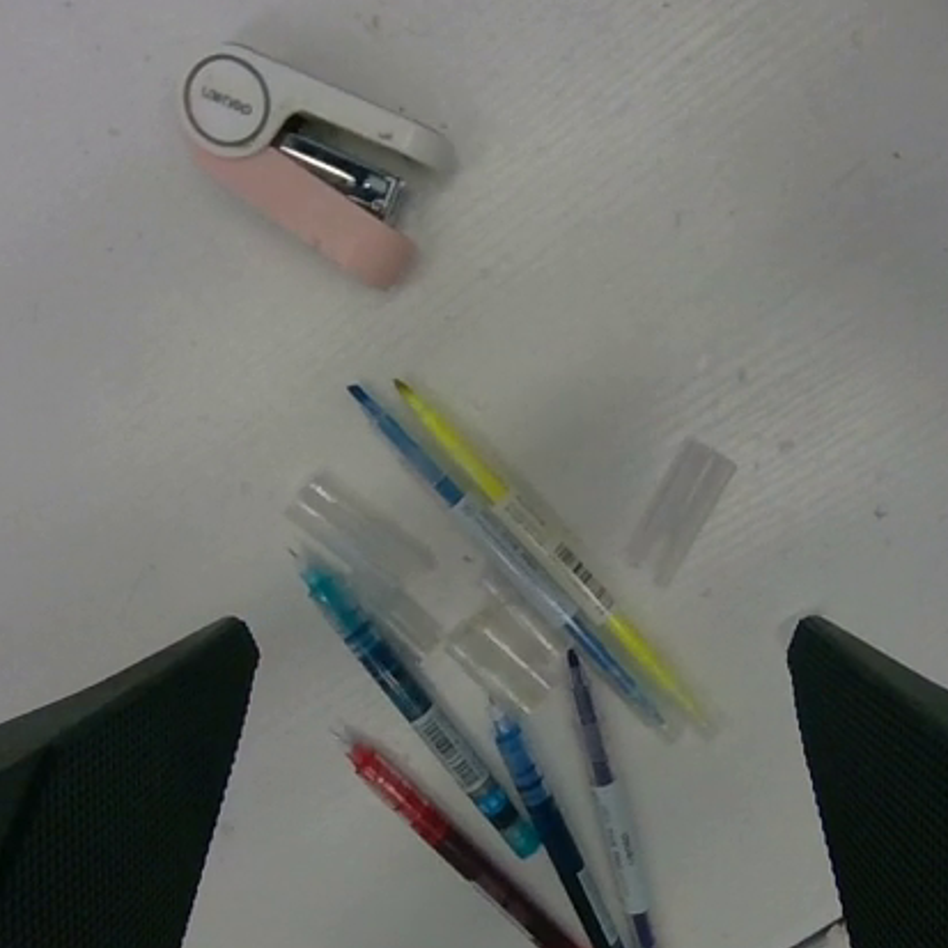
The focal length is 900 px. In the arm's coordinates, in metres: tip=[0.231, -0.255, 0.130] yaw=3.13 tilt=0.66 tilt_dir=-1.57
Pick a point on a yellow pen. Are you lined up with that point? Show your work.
Yellow pen: at (517, 510)
Spot straight below the gripper: (529, 538)
Offset right in the picture ≈ -0.004 m
Offset up in the picture ≈ 0.008 m
Picture right, in the arm's axes = (cos(yaw), sin(yaw)) = (cos(3.13), sin(3.13)) = (-1.000, 0.012)
Picture up, in the arm's axes = (-sin(yaw), cos(yaw)) = (-0.012, -1.000)
Move = offset right · picture right + offset up · picture up = -0.004 · (-1.000, 0.012) + 0.008 · (-0.012, -1.000) = (0.004, -0.008) m
New position = tip + move = (0.231, -0.255) + (0.004, -0.008) = (0.235, -0.263) m
Distance to move = √(0.004² + (-0.008)²) = 0.009 m
Lined up (within 0.02 m)? 0.009 < 0.02, so yes
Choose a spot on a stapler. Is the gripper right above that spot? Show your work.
Stapler: at (320, 157)
Spot straight below the gripper: (529, 538)
Offset right in the picture ≈ -0.053 m
Offset up in the picture ≈ 0.101 m
Picture right, in the arm's axes = (cos(yaw), sin(yaw)) = (cos(3.13), sin(3.13)) = (-1.000, 0.012)
Picture up, in the arm's axes = (-sin(yaw), cos(yaw)) = (-0.012, -1.000)
Move = offset right · picture right + offset up · picture up = -0.053 · (-1.000, 0.012) + 0.101 · (-0.012, -1.000) = (0.052, -0.102) m
New position = tip + move = (0.231, -0.255) + (0.052, -0.102) = (0.283, -0.357) m
Distance to move = √(0.052² + (-0.102)²) = 0.114 m
Lined up (within 0.02 m)? 0.114 ≥ 0.02, so no
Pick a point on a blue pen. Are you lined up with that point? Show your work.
Blue pen: at (370, 648)
Spot straight below the gripper: (529, 538)
Offset right in the picture ≈ -0.049 m
Offset up in the picture ≈ -0.036 m
Picture right, in the arm's axes = (cos(yaw), sin(yaw)) = (cos(3.13), sin(3.13)) = (-1.000, 0.012)
Picture up, in the arm's axes = (-sin(yaw), cos(yaw)) = (-0.012, -1.000)
Move = offset right · picture right + offset up · picture up = -0.049 · (-1.000, 0.012) + (-0.036) · (-0.012, -1.000) = (0.049, 0.035) m
New position = tip + move = (0.231, -0.255) + (0.049, 0.035) = (0.280, -0.220) m
Distance to move = √(0.049² + 0.035²) = 0.060 m
Lined up (within 0.02 m)? 0.060 ≥ 0.02, so no
